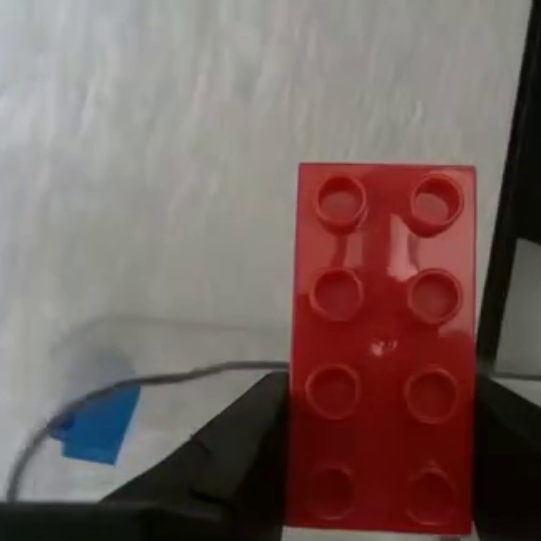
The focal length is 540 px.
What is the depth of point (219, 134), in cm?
23.5
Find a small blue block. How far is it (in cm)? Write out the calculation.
Position in the image: (91, 434)
Endpoints: (92, 406), (119, 450)
Size in pixels = √((119 − 92)² + (450 − 406)²) = 52 px
Real size ≈ 2.0 cm
Distance = focal length × real size / size in pixels = 540 × 2.0 / 52 = 20.8 cm
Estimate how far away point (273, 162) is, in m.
0.249
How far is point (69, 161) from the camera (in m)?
0.211
